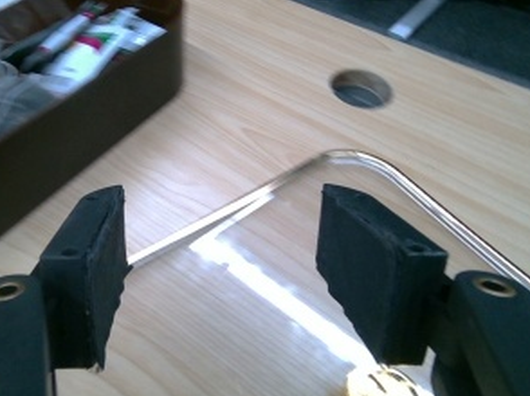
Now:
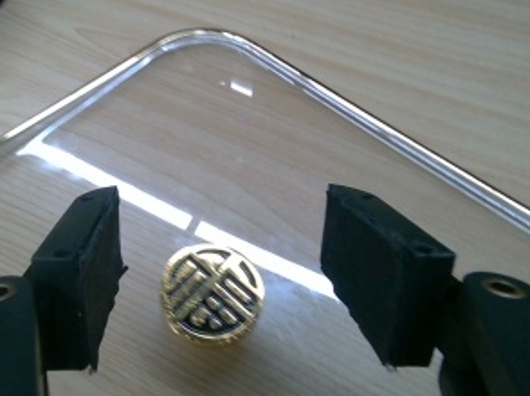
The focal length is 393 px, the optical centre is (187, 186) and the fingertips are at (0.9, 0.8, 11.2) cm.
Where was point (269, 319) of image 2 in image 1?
out of view
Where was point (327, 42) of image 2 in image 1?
[462, 177]
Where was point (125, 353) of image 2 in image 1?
out of view
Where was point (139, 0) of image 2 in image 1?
[295, 110]
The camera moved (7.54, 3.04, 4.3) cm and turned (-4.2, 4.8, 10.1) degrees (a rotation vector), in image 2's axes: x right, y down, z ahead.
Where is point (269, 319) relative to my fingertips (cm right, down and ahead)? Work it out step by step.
Same point in image 1: out of view, so can't triangulate
Depth by eye ≈ 14.8 cm
Right of the camera = (x − centre x) × depth / focal length = (269 − 187) × 14.8 / 393 = 3.1 cm
Down from the camera = (y − centre y) × depth / focal length = (319 − 186) × 14.8 / 393 = 5.0 cm
Offset = (right, down, depth) − fingertips = (3.1, 5.0, 14.8) − (0.9, 0.8, 11.2) = (2.2, 4.2, 3.6) cm
If I closed now, would that point be between the fingertips? no
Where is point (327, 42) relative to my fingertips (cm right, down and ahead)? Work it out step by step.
Same point in image 1: (462, 177)
Lens distortion: small
Corrected for the turn = (462, 177) rotated by (4.2, -4.8, -10.1) degrees = (410, 106)
Parallax in x = 410 − 327 = 83 px
Pixels from centre = 410 − 187 = 223 px
Depth = (focal length × move right − pixels from centre × move ahead) / parallax = (393 × 7.54 − 223 × 4.3) / 83 = (2963.22 − 958.9) / 83 = 2004.32 / 83 = 24.1 cm
Right of the camera = (x − centre x) × depth / focal length = (327 − 187) × 24.1 / 393 = 8.6 cm
Down from the camera = (y − centre y) × depth / focal length = (42 − 186) × 24.1 / 393 = -8.8 cm
Offset = (right, down, depth) − fingertips = (8.6, -8.8, 24.1) − (0.9, 0.8, 11.2) = (7.7, -9.6, 12.9) cm
If I closed now, would that point be between the fingertips? no
